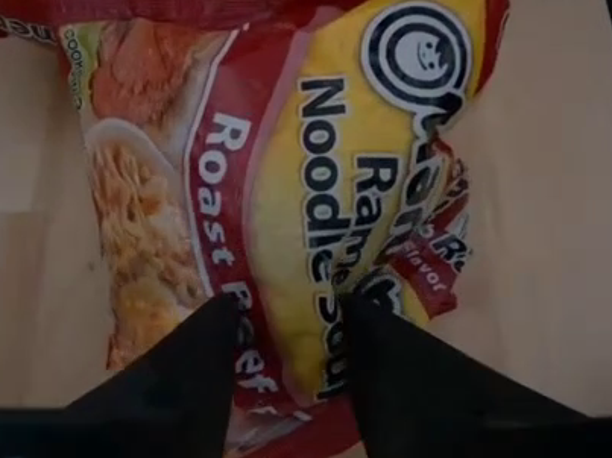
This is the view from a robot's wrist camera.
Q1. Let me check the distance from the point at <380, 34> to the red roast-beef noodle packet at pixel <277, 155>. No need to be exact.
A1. 3 centimetres

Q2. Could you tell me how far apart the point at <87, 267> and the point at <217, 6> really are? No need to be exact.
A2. 9 centimetres

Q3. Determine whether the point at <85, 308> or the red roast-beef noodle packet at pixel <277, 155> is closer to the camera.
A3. The red roast-beef noodle packet at pixel <277, 155>

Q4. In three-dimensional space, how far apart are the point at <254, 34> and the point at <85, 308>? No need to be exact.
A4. 9 centimetres

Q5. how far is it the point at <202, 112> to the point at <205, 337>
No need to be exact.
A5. 4 centimetres

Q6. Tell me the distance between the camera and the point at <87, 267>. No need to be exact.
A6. 14 centimetres

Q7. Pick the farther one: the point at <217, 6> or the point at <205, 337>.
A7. The point at <217, 6>

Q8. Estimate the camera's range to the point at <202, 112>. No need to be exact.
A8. 9 centimetres

